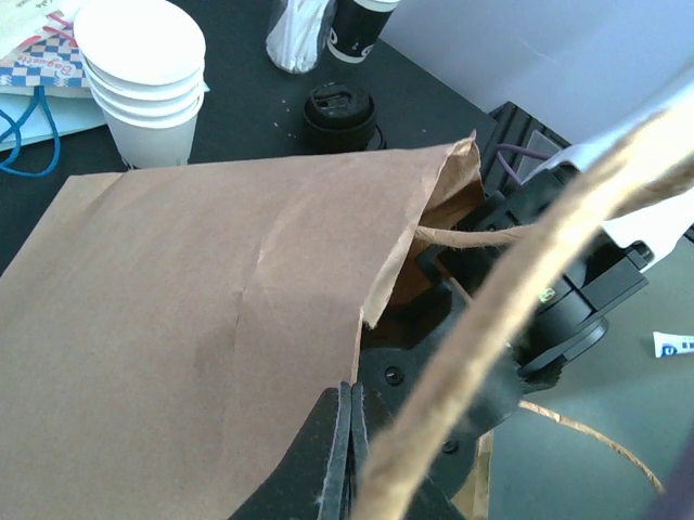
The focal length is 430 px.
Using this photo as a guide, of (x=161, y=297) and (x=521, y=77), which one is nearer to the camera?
(x=161, y=297)

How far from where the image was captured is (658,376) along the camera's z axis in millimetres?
568

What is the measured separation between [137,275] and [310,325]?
0.350 ft

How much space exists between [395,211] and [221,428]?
0.300 feet

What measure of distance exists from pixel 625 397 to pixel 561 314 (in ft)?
1.49

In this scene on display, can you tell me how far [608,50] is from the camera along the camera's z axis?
23.01 inches

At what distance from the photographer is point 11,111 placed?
402 millimetres

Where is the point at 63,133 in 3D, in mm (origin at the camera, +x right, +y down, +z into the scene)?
(-286, -129, 422)

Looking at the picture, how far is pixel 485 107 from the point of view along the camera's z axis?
725 millimetres

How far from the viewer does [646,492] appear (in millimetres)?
493

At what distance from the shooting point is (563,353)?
0.20 m

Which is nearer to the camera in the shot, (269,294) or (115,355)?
(269,294)

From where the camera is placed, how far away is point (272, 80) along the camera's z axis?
54.9cm

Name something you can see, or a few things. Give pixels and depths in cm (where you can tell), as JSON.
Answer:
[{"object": "loose black lid", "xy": [338, 112], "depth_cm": 49.0}, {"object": "twine handle", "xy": [510, 294]}]

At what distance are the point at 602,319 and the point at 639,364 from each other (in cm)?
46.4

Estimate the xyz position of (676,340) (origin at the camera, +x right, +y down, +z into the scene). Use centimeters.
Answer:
(46.3, 11.0, 59.4)

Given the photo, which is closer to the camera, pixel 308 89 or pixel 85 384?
pixel 85 384

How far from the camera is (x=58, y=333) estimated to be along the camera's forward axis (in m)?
0.20
